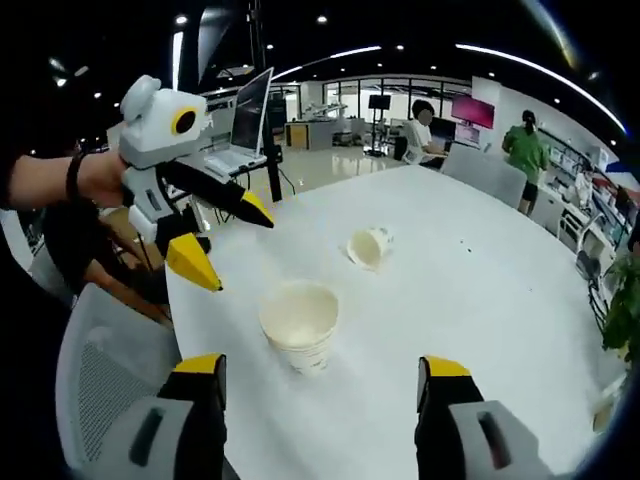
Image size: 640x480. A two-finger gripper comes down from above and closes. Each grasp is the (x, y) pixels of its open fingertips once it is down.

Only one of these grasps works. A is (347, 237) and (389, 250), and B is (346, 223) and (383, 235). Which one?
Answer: A

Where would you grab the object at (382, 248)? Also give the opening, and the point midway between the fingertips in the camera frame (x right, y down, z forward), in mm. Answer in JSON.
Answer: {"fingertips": [[348, 235], [390, 250]], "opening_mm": 84, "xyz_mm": [88, -27, 378]}

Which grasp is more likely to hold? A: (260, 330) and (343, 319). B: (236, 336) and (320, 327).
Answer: A

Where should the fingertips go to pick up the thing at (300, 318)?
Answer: [[260, 332], [343, 317]]

